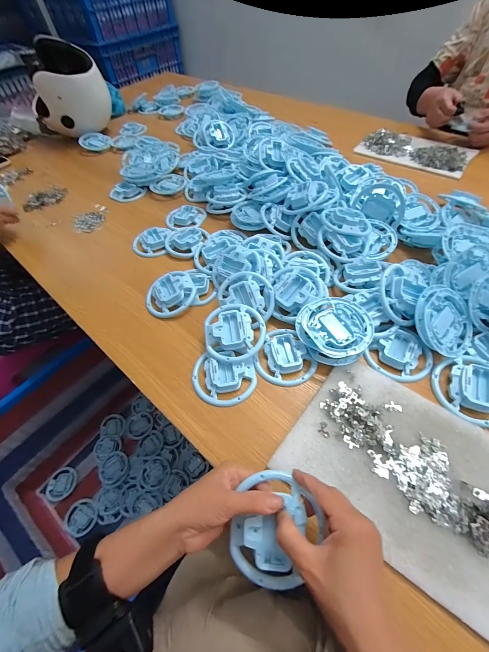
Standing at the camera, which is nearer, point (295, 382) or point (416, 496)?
point (416, 496)

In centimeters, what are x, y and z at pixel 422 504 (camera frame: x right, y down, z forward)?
(20.8, 20.8, 31.9)

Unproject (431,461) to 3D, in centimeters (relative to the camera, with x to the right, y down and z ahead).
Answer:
(23.3, 16.9, 34.1)

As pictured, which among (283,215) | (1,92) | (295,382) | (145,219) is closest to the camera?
(295,382)

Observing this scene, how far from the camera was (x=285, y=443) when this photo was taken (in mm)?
370

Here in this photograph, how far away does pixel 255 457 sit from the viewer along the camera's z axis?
0.366 metres

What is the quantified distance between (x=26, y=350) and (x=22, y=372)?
3.20 inches

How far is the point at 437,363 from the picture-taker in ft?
1.396

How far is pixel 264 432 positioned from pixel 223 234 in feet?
1.423

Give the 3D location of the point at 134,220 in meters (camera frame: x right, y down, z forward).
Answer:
(-0.280, -0.268, 0.696)

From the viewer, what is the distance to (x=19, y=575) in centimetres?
25.0

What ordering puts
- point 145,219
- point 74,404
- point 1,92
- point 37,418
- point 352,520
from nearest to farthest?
point 352,520
point 145,219
point 37,418
point 74,404
point 1,92

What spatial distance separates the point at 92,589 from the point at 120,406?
0.956 meters

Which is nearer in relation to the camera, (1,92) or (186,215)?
(186,215)

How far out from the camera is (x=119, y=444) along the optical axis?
1.026 metres

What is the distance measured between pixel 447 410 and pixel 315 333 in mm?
208

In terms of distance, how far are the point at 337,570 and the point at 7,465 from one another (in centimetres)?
103.8

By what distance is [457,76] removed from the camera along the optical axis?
878 mm

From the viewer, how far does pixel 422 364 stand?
0.430 m

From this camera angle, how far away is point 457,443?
0.358 m

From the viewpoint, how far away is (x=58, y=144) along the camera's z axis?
984 millimetres

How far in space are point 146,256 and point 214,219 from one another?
0.198 m

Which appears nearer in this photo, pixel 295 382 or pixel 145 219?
pixel 295 382
